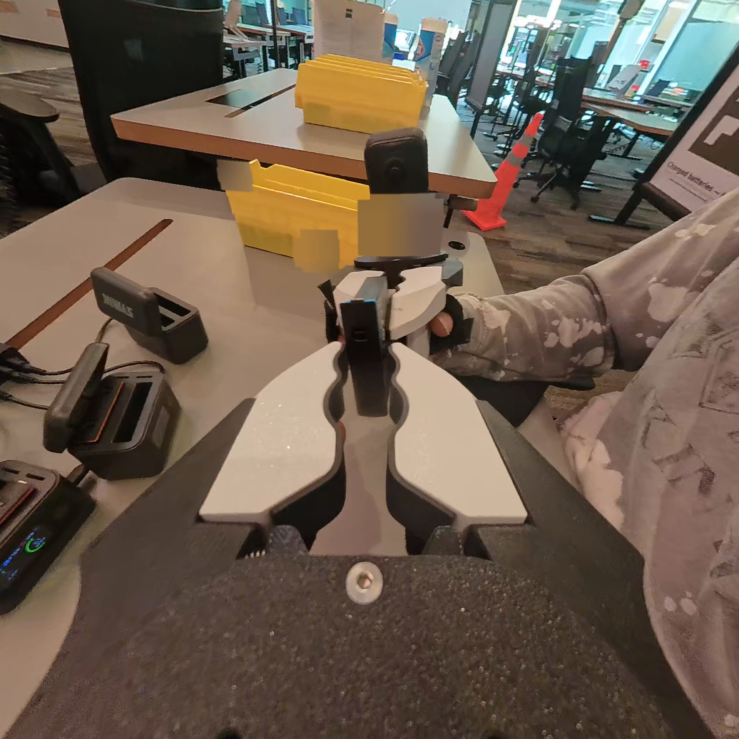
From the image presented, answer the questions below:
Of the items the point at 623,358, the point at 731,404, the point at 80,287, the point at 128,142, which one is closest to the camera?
the point at 731,404

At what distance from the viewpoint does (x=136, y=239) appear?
48.9 cm

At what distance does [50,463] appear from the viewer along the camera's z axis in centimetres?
25.3

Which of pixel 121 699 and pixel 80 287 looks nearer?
pixel 121 699

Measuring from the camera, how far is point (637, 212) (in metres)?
3.121

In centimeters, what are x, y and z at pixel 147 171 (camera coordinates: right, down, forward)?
(-64.5, -57.6, 90.3)

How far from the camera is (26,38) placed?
4724mm

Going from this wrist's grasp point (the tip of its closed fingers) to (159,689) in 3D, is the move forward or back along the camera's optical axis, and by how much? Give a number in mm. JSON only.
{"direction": "back", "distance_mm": 105}

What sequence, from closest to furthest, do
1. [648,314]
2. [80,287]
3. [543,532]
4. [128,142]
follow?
1. [543,532]
2. [648,314]
3. [80,287]
4. [128,142]

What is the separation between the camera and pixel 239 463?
7.3 cm

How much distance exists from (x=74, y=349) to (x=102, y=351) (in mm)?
159

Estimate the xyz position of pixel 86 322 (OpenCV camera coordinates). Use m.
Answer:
(-0.328, -0.055, 0.359)

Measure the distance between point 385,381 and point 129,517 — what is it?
0.094 meters

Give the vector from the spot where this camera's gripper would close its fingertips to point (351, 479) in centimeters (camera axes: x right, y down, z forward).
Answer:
(-1.5, 10.8, 13.4)

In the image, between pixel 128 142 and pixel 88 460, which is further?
pixel 128 142

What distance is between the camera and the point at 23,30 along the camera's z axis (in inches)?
182.12

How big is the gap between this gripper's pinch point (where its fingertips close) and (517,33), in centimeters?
640.1

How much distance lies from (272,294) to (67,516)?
0.317m

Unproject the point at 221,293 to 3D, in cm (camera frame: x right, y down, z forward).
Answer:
(-20.3, -10.5, 42.7)

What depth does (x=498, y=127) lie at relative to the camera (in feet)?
14.792

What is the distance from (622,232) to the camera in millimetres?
2720

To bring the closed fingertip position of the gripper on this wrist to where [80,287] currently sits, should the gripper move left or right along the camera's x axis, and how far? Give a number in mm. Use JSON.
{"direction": "left", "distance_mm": 369}

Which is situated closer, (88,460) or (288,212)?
(88,460)

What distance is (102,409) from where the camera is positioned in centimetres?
23.5

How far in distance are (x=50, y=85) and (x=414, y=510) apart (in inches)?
241.20

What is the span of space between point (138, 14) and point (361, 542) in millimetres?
1191
